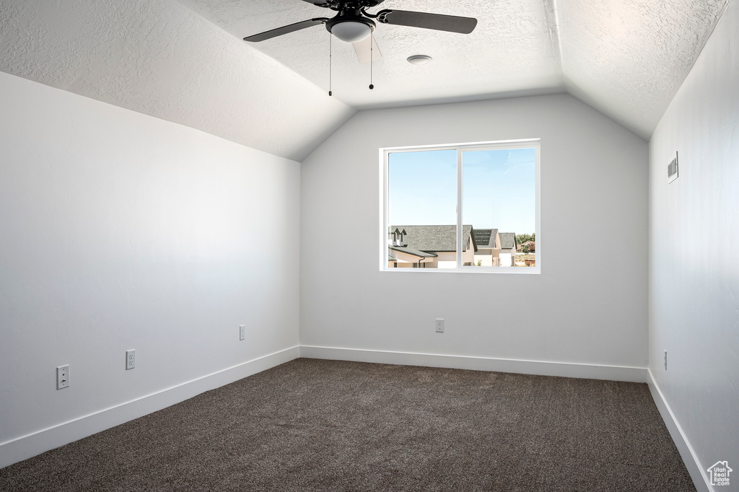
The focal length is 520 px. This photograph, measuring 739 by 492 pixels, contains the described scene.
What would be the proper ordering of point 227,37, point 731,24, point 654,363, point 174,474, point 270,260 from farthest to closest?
point 270,260
point 654,363
point 227,37
point 174,474
point 731,24

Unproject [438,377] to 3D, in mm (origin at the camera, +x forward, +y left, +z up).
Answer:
(4164, -555, -1061)

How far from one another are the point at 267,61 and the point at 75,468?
101 inches

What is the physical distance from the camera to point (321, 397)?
3.58 m

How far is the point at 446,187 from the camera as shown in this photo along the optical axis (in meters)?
4.74

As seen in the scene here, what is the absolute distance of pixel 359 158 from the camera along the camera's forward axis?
15.9 feet

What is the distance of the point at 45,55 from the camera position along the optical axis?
8.02ft

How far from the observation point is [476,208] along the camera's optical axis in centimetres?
463

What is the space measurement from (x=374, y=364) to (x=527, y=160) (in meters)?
2.25

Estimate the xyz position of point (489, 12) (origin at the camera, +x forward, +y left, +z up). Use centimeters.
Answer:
(278, -65, 125)

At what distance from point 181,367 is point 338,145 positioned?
2471 millimetres

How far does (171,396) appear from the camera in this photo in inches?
134

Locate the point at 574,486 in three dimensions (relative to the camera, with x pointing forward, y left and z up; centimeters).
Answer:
(223, -88, -104)

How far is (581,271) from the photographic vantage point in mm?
4180

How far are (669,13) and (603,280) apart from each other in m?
2.56

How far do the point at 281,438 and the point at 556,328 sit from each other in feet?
8.20

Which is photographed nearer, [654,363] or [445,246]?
[654,363]

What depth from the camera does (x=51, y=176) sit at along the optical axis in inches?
105

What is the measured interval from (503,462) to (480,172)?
274cm

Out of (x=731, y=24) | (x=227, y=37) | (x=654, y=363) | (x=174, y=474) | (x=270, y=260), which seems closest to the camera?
(x=731, y=24)

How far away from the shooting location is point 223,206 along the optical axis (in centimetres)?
397

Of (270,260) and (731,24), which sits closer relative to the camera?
(731,24)
